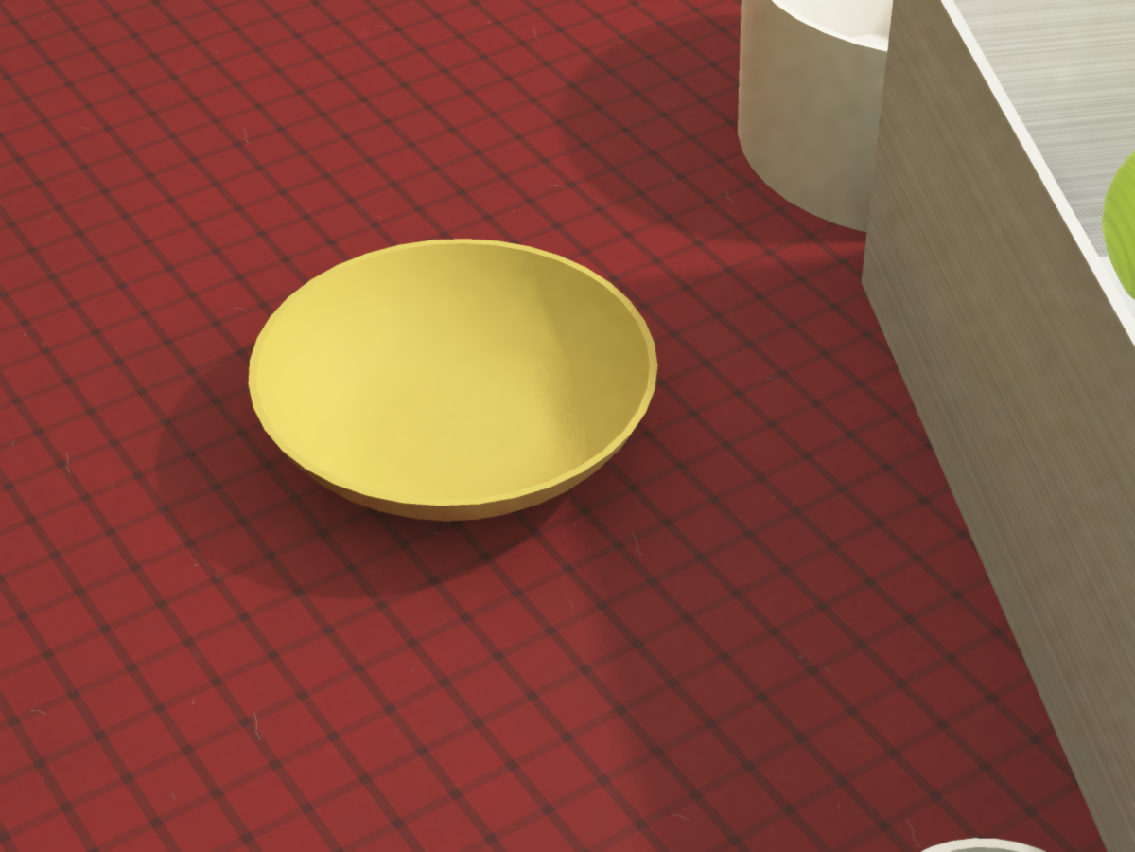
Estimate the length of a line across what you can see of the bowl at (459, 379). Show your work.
True size ≈ 15.5 cm
Edges: (249, 379), (655, 379)
Apparent size = 655 - 249 = 406 px
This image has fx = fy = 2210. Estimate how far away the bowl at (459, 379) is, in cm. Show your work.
Distance from the camera = focal length × true size / apparent size = 2210 × 15.5 / 406 = 84.4 cm
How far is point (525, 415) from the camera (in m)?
0.878
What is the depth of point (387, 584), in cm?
81.5
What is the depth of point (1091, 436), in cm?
69.6
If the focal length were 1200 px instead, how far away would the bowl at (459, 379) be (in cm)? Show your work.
Distance from the camera = focal length × true size / apparent size = 1200 × 15.5 / 406 = 45.8 cm
